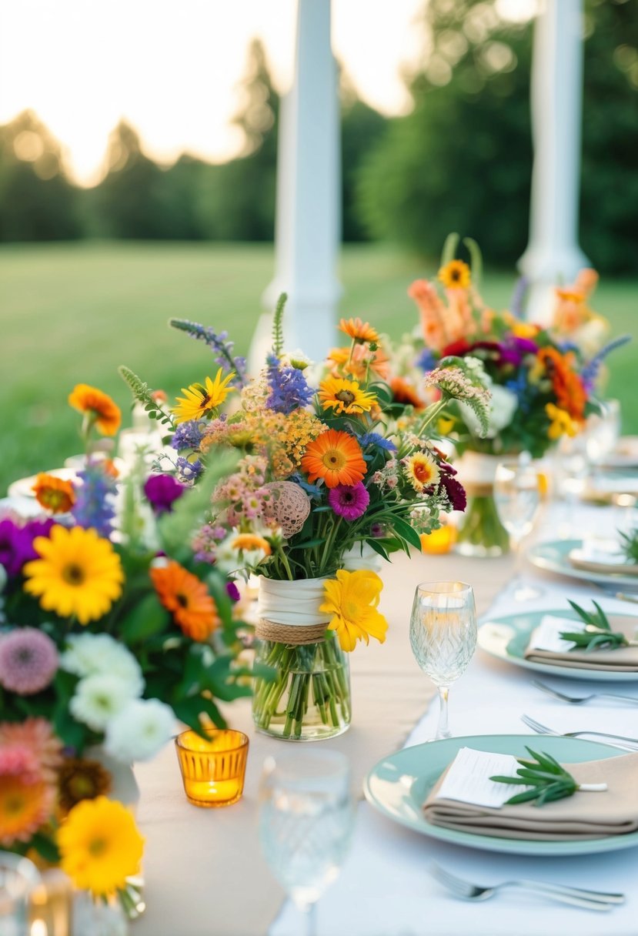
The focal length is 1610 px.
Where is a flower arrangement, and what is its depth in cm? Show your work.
Position in the image: (313, 502)
Edge pixels: (283, 295), (309, 733)
Size in the image = √((309 − 283)² + (733 − 295)²) = 439 px
Real size ≈ 45.0 cm
Depth = focal length × real size / size in the image = 1610 × 45.0 / 439 = 165.0 cm
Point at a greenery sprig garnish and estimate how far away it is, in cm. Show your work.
Position in the image: (543, 780)
Edge pixels: (490, 777), (606, 785)
Size in the image = √((606 − 490)² + (785 − 777)²) = 116 px
Real size ≈ 10.6 cm
Depth = focal length × real size / size in the image = 1610 × 10.6 / 116 = 147.1 cm
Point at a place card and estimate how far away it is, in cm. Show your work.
Position in the image: (478, 779)
Edge pixels: (441, 784), (516, 774)
Size in the image = √((516 − 441)² + (784 − 774)²) = 76 px
Real size ≈ 7.0 cm
Depth = focal length × real size / size in the image = 1610 × 7.0 / 76 = 148.3 cm
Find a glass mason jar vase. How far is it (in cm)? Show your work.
Position in the image: (299, 666)
Edge pixels: (288, 583), (308, 740)
Size in the image = √((308 − 288)² + (740 − 583)²) = 158 px
Real size ≈ 16.3 cm
Depth = focal length × real size / size in the image = 1610 × 16.3 / 158 = 166.1 cm
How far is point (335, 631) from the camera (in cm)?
164.2
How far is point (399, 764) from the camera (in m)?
1.54
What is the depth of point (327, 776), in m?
1.24
